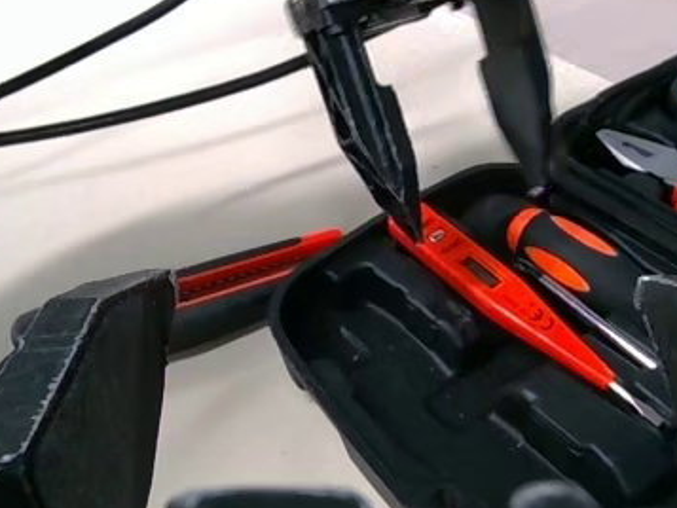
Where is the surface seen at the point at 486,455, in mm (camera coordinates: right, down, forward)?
(45, 60, 222)

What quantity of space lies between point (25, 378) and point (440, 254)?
0.700 feet

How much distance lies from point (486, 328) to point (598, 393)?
0.043m

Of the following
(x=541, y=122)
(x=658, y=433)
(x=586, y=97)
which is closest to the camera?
(x=658, y=433)

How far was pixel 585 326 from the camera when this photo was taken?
255mm

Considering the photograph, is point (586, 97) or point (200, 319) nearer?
point (200, 319)

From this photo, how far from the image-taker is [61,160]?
1.281ft

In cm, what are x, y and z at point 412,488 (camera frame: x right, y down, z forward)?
(2.1, 6.7, 21.2)

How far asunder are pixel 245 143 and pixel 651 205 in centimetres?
19.7

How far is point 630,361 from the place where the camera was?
242 mm

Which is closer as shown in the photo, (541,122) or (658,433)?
(658,433)

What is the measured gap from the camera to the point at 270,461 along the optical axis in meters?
0.244

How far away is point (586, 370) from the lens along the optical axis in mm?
236

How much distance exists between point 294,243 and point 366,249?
38 millimetres

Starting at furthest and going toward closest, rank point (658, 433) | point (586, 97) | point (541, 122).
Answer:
point (586, 97)
point (541, 122)
point (658, 433)

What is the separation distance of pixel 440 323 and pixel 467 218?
0.062 m

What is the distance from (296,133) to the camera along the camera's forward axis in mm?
382

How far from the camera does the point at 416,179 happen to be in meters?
0.243

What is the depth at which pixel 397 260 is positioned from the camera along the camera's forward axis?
27.8 cm

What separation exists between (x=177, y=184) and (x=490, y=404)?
195 millimetres

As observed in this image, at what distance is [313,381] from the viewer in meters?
0.242

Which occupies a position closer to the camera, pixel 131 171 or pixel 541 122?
pixel 541 122

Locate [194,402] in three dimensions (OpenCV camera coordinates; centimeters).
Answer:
(-5.1, 5.2, 26.5)
